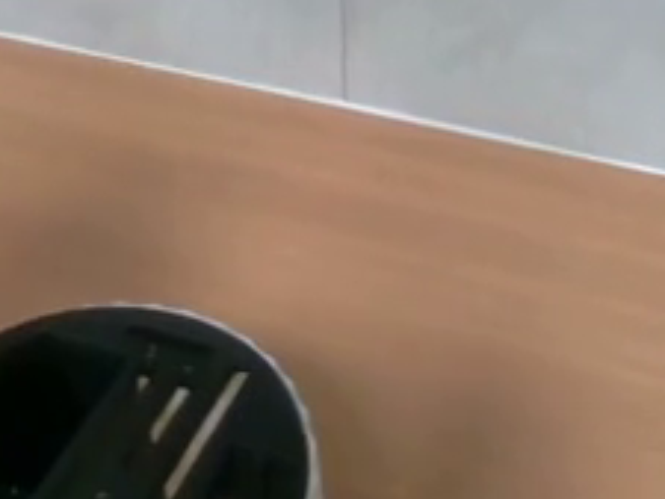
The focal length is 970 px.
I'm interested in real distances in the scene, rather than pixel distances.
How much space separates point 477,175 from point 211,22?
0.818 ft

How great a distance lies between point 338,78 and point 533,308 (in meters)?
0.255

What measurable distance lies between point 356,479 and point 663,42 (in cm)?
34.8

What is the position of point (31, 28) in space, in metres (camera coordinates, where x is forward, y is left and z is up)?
(0.884, 0.274, 0.199)

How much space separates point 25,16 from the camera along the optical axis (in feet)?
2.871

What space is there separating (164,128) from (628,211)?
368 mm

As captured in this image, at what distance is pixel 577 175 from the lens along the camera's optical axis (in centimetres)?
71.0

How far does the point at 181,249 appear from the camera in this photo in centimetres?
70.1

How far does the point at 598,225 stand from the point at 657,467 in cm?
19.6

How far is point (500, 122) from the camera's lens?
2.426 ft

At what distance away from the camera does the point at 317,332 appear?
62.9 cm

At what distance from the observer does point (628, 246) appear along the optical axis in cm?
66.9

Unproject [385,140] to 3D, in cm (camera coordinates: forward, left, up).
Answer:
(75.8, -3.8, 8.2)

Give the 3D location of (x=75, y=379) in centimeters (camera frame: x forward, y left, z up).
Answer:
(33.1, 9.0, -4.6)

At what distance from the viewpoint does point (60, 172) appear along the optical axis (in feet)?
2.552

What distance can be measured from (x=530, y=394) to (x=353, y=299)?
5.38 inches

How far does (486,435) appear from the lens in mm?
561

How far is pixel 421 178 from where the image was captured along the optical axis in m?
0.730
